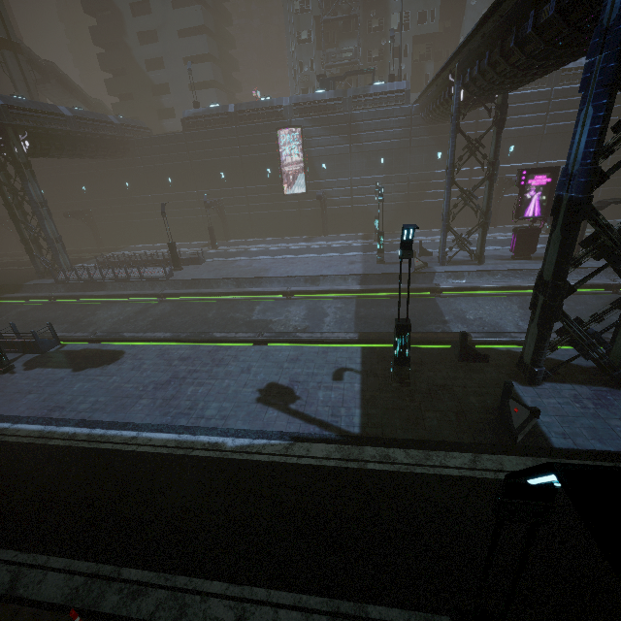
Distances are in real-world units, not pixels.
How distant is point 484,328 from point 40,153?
120 ft

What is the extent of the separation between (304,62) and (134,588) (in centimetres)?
5216

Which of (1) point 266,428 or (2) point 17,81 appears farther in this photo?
(2) point 17,81

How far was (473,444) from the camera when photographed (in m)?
8.52

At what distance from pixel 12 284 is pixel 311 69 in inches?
1677

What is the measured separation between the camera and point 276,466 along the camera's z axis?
8.43 metres

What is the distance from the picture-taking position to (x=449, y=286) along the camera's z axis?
19.9 meters

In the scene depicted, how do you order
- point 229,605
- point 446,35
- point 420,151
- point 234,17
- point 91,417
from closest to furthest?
point 229,605, point 91,417, point 420,151, point 446,35, point 234,17

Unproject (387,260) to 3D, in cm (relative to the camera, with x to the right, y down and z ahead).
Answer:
(621, -402, 2498)

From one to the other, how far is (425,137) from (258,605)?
35871mm

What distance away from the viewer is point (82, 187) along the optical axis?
3850 centimetres

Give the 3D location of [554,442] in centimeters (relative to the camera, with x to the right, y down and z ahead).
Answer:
(658, 357, 837)

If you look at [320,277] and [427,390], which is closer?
[427,390]

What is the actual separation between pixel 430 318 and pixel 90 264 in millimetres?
33858

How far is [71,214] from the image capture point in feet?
121

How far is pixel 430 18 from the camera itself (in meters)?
37.6

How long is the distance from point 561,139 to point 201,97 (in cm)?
4477

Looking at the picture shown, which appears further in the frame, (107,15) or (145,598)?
(107,15)

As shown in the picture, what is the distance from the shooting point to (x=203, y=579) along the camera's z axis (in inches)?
244

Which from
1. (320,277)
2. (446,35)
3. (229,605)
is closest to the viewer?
(229,605)

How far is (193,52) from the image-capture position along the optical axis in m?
42.6

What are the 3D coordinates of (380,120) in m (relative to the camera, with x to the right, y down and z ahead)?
(6.95, -18.75, 30.69)

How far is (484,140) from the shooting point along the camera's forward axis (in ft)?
98.8
